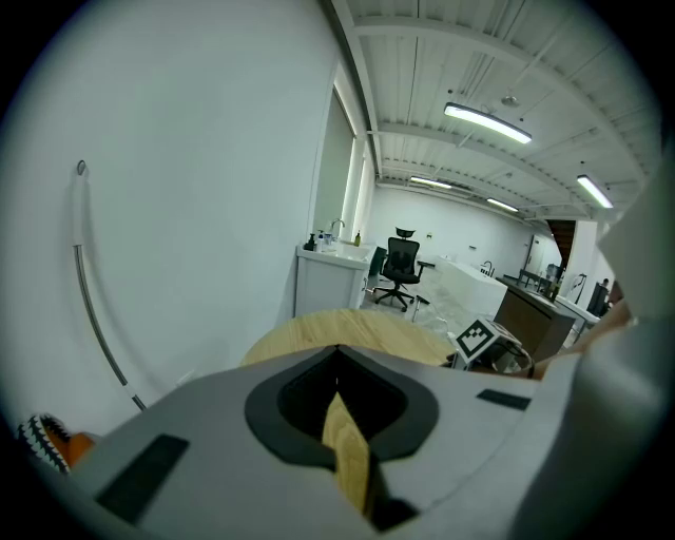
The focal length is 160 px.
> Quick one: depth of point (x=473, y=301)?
Close to 213 cm.
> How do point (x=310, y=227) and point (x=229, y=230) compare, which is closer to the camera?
Point (x=229, y=230) is closest.
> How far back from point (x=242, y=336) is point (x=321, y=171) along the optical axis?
About 70 cm further away.
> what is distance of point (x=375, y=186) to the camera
427 cm or so.
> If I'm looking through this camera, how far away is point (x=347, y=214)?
Looks like 255 cm.
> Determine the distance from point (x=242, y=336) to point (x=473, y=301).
Looks like 307 cm.
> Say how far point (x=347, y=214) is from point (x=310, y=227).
They're about 155 cm apart.
